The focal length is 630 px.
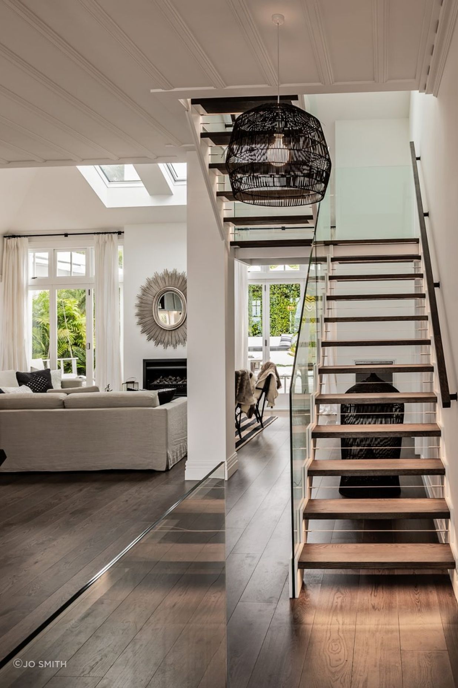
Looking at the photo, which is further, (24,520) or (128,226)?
(128,226)

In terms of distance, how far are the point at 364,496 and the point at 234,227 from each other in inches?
118

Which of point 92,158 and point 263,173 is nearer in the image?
point 263,173

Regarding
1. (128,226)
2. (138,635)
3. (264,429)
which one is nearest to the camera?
(138,635)

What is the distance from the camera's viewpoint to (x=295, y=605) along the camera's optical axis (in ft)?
10.9

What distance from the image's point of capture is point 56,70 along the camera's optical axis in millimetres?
4238

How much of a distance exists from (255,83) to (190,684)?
363 centimetres

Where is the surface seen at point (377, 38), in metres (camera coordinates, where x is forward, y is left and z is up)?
(3.62, -0.85, 1.75)

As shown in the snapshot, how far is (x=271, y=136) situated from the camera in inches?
154

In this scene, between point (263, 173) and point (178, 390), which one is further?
point (178, 390)

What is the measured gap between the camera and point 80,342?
1234 cm

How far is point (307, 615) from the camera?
3.19 metres

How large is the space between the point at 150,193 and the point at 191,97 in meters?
6.75

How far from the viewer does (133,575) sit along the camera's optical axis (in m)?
1.40

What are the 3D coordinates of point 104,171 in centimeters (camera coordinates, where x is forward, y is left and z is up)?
(1127, 223, 308)

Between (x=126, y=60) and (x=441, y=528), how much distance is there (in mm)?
3689

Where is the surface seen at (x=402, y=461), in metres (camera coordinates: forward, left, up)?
(4.38, -1.20, -0.81)

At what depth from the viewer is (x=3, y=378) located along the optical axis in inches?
417

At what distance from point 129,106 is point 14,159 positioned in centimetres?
193

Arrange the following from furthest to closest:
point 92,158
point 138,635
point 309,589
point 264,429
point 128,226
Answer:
point 128,226 → point 264,429 → point 92,158 → point 309,589 → point 138,635

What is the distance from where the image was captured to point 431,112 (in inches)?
211

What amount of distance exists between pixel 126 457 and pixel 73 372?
612cm

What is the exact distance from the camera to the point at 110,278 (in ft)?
39.2
